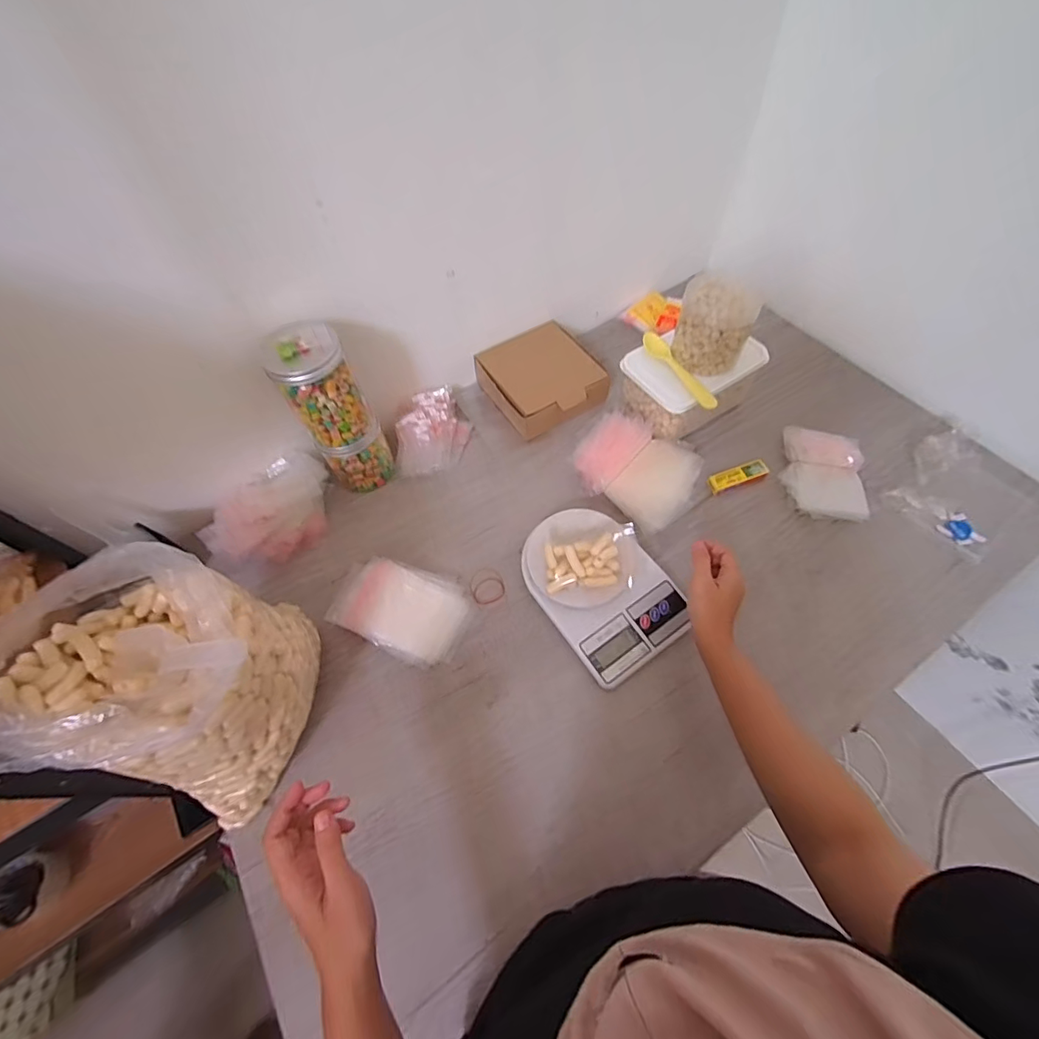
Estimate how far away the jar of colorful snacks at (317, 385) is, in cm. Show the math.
Edge pixels: (288, 325), (343, 447)
Real size ≈ 16.5 cm
Size in pixels = √((343 − 288)² + (447 − 325)²) = 134 px
Focal length ≈ 470 px
Depth = focal length × real size / size in pixels = 470 × 16.5 / 134 = 57.9 cm
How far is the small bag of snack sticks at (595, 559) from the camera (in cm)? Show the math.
Edge pixels: (544, 556), (635, 534)
Real size ≈ 11.6 cm
Size in pixels = √((635 − 544)² + (556 − 534)²) = 94 px
Depth = focal length × real size / size in pixels = 470 × 11.6 / 94 = 58.0 cm
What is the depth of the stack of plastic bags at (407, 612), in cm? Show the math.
Edge pixels: (349, 578), (461, 635)
Real size ≈ 16.0 cm
Size in pixels = √((461 − 349)² + (635 − 578)²) = 126 px
Depth = focal length × real size / size in pixels = 470 × 16.0 / 126 = 59.7 cm
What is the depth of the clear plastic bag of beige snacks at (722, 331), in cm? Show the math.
Edge pixels: (731, 281), (691, 373)
Real size ≈ 13.6 cm
Size in pixels = √((731 − 691)² + (373 − 281)²) = 100 px
Depth = focal length × real size / size in pixels = 470 × 13.6 / 100 = 63.9 cm
